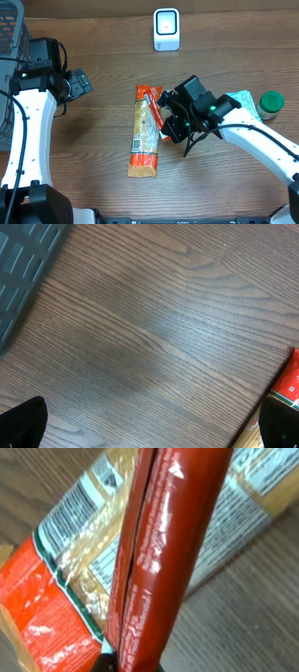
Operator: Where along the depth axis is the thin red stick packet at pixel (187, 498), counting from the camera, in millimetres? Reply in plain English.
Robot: Somewhere near 61 mm.
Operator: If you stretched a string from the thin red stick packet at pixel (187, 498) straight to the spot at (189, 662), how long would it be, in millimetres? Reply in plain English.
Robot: Roughly 160 mm in a straight line.
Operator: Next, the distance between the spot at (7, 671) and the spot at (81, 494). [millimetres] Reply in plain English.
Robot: roughly 136 mm
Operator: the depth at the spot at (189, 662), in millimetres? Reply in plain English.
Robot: It's 208 mm away.
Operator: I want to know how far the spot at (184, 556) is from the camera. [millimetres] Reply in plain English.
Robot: I'd say 66 mm.
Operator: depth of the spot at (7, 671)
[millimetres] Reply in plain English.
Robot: Roughly 259 mm from the viewpoint.
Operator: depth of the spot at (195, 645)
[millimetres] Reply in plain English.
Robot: Approximately 206 mm.
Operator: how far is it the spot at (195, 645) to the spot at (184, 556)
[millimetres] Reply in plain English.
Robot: I'd say 148 mm.
